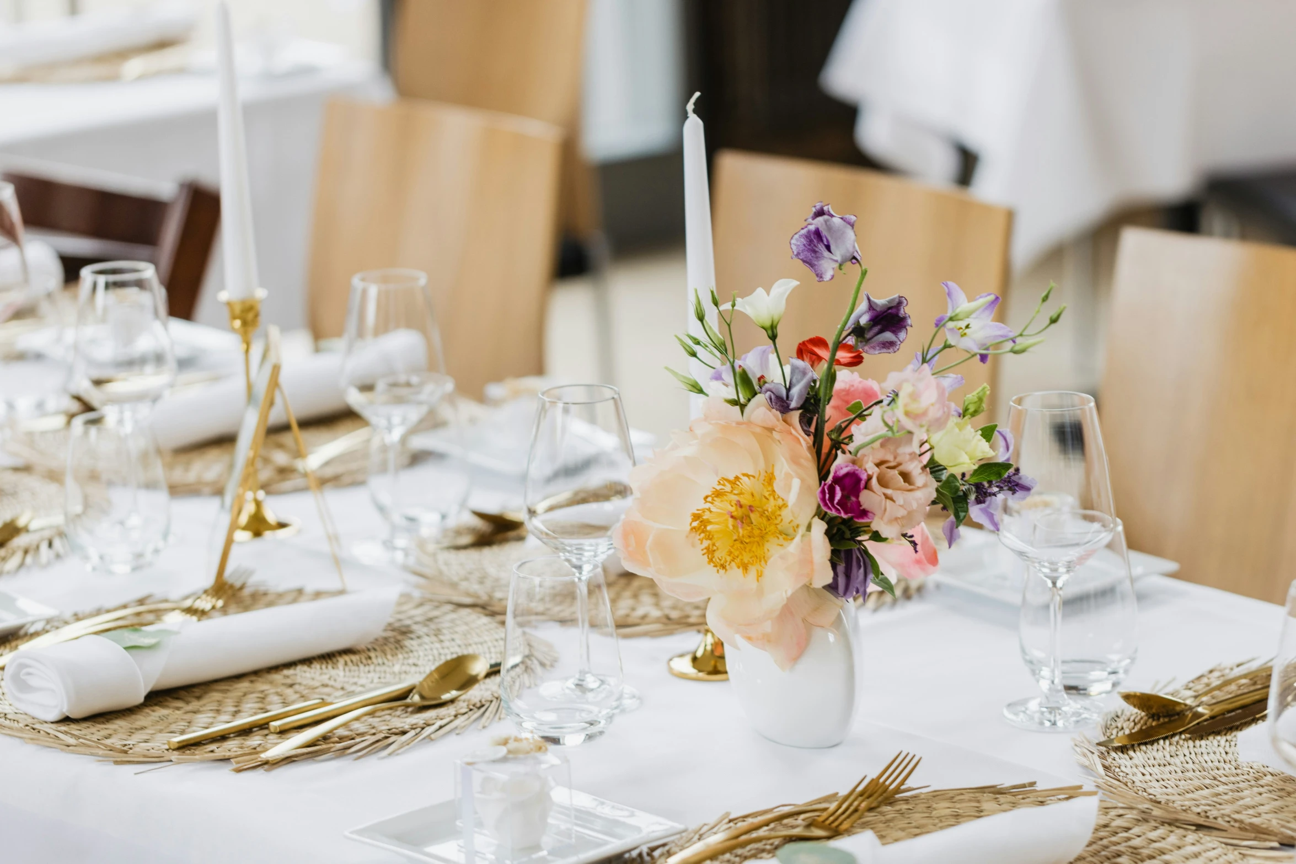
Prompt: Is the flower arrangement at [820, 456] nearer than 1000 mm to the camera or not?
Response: no

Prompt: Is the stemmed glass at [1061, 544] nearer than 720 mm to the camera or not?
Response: no

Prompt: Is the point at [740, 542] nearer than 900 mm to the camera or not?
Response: no

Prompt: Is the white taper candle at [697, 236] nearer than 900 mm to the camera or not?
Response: no

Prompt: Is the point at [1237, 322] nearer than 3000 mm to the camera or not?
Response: yes

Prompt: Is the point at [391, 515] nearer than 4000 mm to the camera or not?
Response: yes

